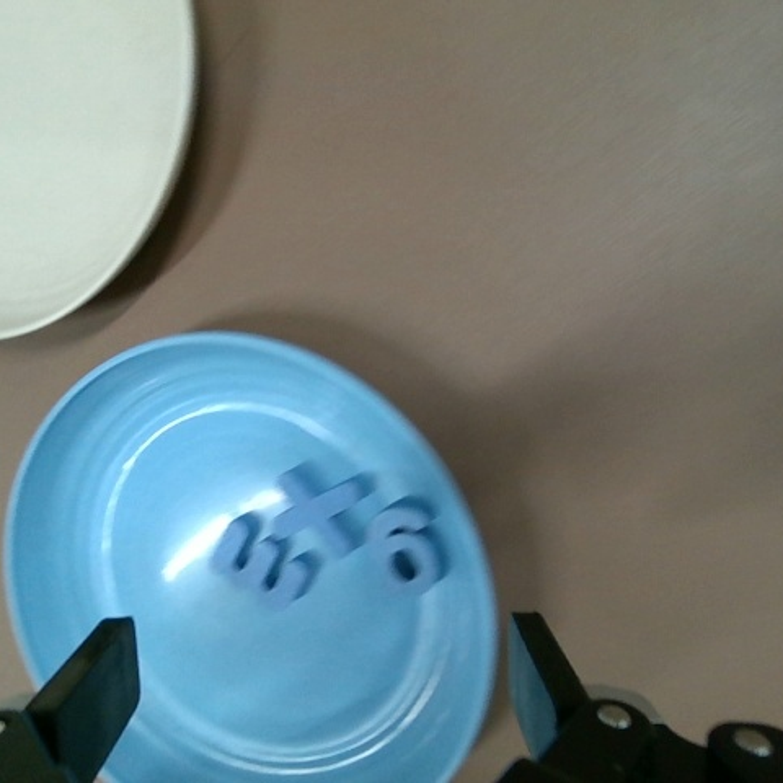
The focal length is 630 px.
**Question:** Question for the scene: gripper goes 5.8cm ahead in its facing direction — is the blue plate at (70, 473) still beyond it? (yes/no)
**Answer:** Yes.

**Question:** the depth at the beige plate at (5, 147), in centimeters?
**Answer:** 26.5cm.

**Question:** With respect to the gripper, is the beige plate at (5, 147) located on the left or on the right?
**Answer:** Left.

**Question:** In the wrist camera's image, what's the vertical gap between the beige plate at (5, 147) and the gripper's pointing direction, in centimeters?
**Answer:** 15.2cm up.

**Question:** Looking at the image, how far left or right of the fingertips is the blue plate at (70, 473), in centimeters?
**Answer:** 11.1cm to the left.

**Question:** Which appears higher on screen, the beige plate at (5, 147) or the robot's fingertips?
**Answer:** The beige plate at (5, 147).

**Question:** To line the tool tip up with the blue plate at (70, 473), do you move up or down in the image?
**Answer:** Up.

